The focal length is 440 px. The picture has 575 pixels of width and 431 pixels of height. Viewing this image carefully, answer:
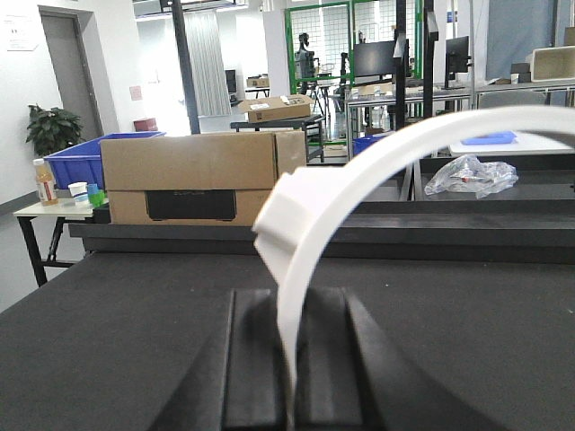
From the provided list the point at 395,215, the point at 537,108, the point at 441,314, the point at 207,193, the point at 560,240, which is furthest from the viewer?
the point at 395,215

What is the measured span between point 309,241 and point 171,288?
2.947 feet

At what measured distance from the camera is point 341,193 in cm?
9.0

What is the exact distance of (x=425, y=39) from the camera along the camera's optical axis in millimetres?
1659

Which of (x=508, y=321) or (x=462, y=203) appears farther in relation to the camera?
(x=462, y=203)

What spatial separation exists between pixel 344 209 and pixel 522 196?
153.2 cm

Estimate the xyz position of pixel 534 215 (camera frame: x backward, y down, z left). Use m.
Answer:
(-1.048, 0.033, -0.575)

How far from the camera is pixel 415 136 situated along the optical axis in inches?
3.62

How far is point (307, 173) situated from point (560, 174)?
1775 millimetres

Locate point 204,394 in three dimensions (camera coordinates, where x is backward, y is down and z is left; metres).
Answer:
(-0.074, 0.032, 0.014)

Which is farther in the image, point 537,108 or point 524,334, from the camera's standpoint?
point 524,334

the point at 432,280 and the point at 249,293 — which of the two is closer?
the point at 249,293

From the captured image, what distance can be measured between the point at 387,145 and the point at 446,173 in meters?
1.598

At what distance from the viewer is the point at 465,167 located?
5.144 feet

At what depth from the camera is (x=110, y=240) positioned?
1139 mm

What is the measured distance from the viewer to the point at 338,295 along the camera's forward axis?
0.098 m

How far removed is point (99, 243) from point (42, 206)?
0.774 meters

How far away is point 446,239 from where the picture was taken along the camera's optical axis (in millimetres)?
899

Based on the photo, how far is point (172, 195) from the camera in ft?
3.532

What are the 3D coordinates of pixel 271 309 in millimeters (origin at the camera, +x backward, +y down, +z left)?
(-94, 23, 3)

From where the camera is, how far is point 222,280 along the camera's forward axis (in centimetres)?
94.5

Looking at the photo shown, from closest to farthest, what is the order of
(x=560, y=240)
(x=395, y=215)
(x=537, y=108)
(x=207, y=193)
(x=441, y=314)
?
(x=537, y=108), (x=441, y=314), (x=560, y=240), (x=207, y=193), (x=395, y=215)

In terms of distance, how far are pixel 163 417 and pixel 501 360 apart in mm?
680
